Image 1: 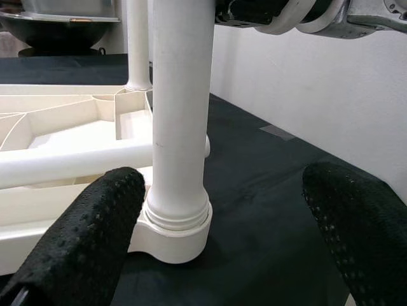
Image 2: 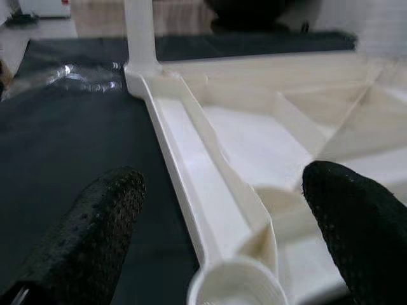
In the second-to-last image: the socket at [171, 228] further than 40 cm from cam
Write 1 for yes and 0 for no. 0
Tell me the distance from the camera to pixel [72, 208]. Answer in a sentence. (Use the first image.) The distance between the lens and pixel [72, 208] is 6.7 cm.
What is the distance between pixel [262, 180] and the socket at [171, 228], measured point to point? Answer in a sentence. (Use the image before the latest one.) The vector from pixel [262, 180] to the socket at [171, 228] has a length of 16.3 cm.
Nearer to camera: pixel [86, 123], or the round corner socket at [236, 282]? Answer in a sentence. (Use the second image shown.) Between the round corner socket at [236, 282] and pixel [86, 123], the nearer to the camera turns out to be the round corner socket at [236, 282].
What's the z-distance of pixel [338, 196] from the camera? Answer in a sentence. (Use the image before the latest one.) The distance between the camera and pixel [338, 196] comes out to 7.8 cm.
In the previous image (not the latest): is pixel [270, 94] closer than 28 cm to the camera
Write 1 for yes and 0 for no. 0
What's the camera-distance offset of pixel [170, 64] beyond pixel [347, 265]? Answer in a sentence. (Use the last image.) Along the viewing axis, pixel [170, 64] lies beyond pixel [347, 265] by 29.4 cm.
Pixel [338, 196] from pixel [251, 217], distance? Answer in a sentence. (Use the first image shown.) The vector from pixel [338, 196] to pixel [251, 217] has a length of 19.9 cm.
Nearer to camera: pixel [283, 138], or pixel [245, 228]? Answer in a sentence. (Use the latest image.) In the comparison between pixel [283, 138] and pixel [245, 228], the closer to the camera is pixel [245, 228].
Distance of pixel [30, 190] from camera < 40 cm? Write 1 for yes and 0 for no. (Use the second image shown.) 1
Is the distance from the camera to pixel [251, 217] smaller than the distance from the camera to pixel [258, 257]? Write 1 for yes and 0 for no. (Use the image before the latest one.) 0
